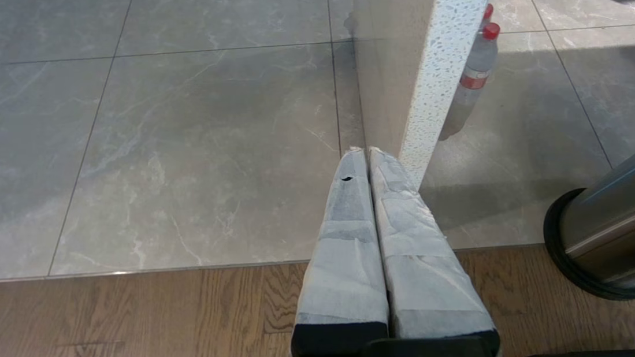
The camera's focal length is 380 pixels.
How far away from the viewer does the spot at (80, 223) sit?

84.8 cm.

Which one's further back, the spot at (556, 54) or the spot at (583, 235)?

The spot at (556, 54).

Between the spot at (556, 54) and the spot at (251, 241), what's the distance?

94.2 cm.

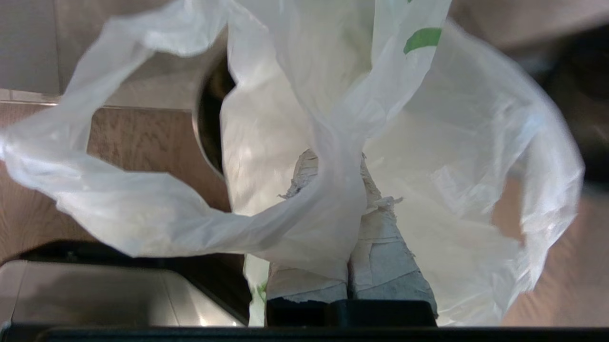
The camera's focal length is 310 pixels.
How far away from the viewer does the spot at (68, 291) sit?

43.3 cm.

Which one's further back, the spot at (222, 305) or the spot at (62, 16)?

The spot at (62, 16).

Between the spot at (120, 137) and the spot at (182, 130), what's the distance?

13.3 cm.

